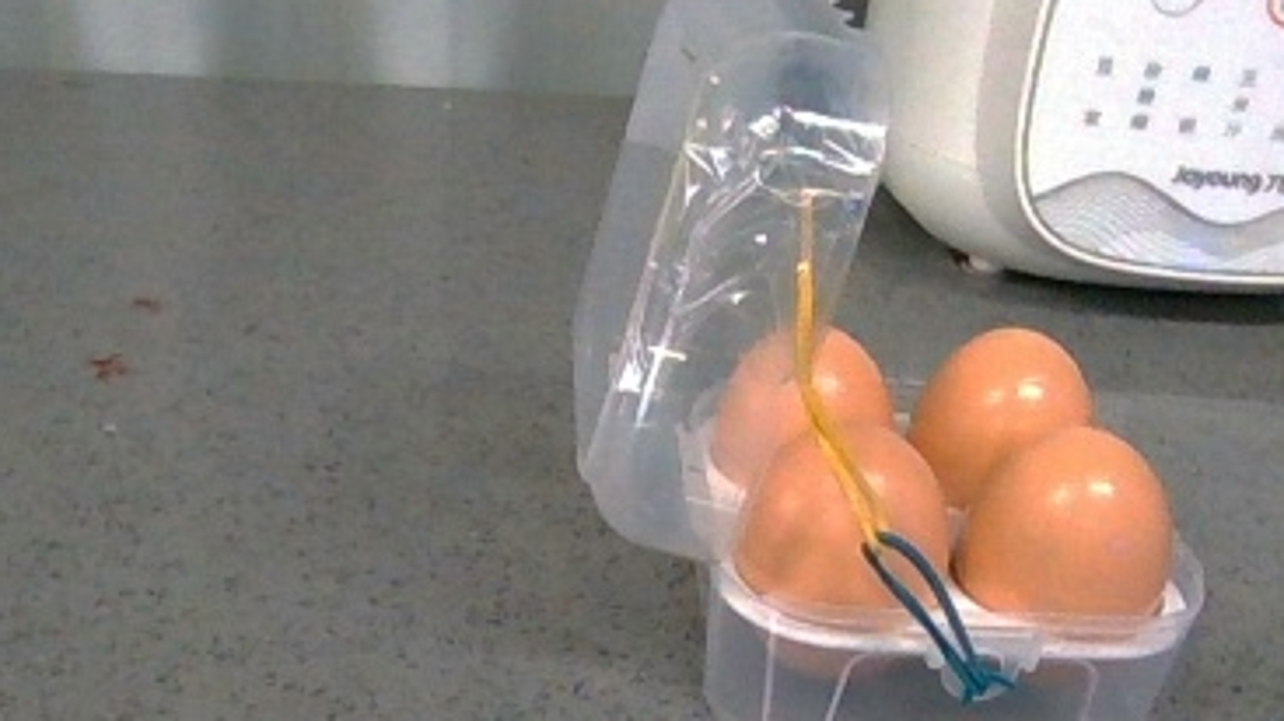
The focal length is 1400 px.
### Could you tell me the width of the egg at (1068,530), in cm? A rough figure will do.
4cm

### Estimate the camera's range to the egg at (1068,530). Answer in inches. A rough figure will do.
Somewhere near 10in.

